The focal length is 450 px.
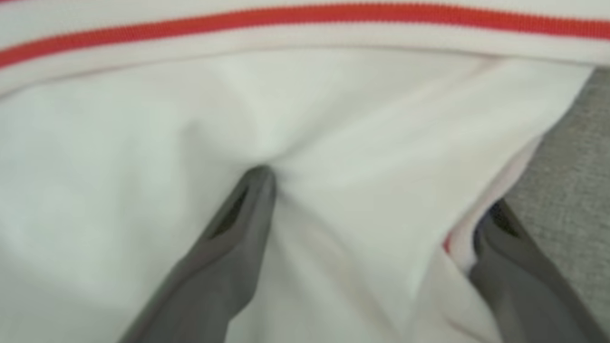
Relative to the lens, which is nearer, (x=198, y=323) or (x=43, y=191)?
(x=198, y=323)

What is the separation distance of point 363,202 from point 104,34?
0.069m

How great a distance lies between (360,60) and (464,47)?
0.021 meters

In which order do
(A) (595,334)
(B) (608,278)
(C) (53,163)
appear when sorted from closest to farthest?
(A) (595,334) < (B) (608,278) < (C) (53,163)

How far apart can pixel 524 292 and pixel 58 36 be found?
0.110 meters

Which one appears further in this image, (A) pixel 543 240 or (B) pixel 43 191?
(B) pixel 43 191

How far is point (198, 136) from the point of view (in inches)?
4.04

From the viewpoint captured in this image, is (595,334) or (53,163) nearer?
(595,334)

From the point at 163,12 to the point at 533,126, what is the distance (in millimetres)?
82

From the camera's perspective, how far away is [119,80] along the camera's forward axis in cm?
10.6

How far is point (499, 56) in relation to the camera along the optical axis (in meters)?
0.086

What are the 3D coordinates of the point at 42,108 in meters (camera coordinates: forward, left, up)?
(0.109, 0.061, 0.015)

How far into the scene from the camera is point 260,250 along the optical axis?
3.64 inches

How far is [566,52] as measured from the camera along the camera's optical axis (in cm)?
8.1

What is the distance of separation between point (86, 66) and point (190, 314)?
65mm

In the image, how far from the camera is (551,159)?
8.8 cm

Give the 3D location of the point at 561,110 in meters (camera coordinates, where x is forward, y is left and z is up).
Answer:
(0.084, -0.050, 0.012)

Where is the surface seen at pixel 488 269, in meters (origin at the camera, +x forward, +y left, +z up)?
(0.080, -0.033, -0.018)

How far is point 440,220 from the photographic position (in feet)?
0.286

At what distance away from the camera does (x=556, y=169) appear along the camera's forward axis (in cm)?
8.7

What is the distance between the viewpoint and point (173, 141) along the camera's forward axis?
0.104 m

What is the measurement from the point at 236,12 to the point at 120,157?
0.138ft

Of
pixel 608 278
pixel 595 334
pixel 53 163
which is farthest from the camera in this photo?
pixel 53 163
